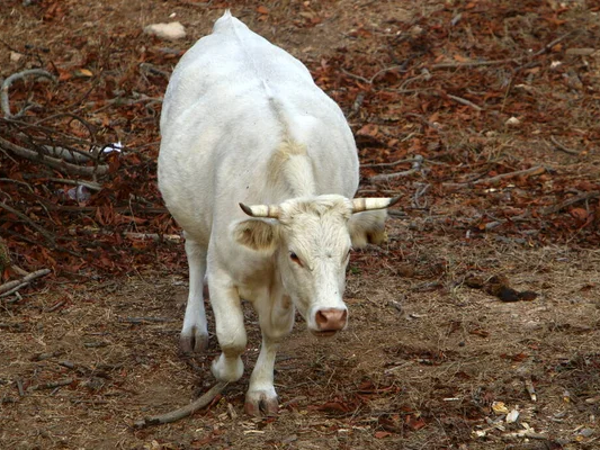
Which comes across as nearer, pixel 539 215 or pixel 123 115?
pixel 539 215

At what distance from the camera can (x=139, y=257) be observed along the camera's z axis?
16.1 m

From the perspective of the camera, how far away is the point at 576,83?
23496 mm

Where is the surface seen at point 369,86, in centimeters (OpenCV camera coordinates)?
(78, -155, 2328)

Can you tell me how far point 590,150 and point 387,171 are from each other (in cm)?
224

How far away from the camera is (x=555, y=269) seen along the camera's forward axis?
15.7 metres

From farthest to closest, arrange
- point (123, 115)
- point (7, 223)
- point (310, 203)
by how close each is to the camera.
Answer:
1. point (123, 115)
2. point (7, 223)
3. point (310, 203)

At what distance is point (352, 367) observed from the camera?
501 inches

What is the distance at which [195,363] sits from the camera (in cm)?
1293

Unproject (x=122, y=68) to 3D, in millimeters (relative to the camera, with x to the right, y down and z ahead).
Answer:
(-2043, -1804, 23956)

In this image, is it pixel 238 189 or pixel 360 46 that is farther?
pixel 360 46

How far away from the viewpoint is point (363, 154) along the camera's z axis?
20530 millimetres

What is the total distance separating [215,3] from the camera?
26564mm

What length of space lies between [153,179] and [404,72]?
21.5 feet

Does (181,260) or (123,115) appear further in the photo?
(123,115)

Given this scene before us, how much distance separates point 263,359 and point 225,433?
0.77 metres

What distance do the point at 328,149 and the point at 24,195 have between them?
5397 mm

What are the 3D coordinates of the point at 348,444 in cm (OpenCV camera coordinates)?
(25, 115, 1092)

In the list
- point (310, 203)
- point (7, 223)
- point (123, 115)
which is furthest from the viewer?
point (123, 115)

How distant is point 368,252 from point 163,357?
144 inches

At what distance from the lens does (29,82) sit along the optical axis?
75.2ft

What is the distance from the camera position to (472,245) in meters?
16.7

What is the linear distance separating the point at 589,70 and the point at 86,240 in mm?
9597
